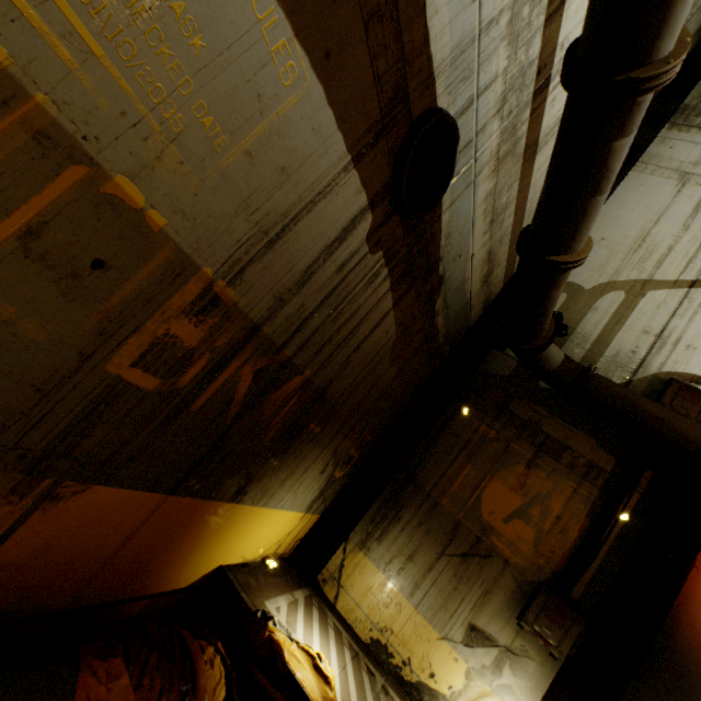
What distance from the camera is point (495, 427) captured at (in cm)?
565

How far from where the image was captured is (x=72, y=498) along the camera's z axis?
6.86ft

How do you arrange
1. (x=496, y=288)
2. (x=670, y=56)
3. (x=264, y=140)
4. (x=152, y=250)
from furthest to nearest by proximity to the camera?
(x=496, y=288) > (x=670, y=56) > (x=264, y=140) > (x=152, y=250)

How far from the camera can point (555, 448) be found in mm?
5289

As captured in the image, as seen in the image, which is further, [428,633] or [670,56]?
[428,633]

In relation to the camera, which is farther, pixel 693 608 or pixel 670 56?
pixel 693 608

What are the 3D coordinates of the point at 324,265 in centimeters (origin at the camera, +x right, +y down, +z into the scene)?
(-20, -64, 266)

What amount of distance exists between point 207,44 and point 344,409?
3.43 meters

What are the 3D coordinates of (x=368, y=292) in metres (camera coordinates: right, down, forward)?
(0.17, -0.54, 3.29)

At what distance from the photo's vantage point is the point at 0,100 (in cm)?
113

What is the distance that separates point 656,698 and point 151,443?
236 inches

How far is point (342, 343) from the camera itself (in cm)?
341

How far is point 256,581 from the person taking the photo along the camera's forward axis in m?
4.17

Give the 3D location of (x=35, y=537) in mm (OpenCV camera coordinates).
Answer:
(-1834, 1087, 2041)

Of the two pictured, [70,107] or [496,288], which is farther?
[496,288]

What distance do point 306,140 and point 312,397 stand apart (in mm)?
2257

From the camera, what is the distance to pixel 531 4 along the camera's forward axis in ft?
9.42

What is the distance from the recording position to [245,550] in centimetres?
421

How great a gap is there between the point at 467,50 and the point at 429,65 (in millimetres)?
459

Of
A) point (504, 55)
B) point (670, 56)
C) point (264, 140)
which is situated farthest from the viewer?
point (504, 55)

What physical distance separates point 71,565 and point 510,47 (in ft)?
17.0

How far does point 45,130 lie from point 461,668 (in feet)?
20.8

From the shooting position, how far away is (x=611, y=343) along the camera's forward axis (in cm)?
574
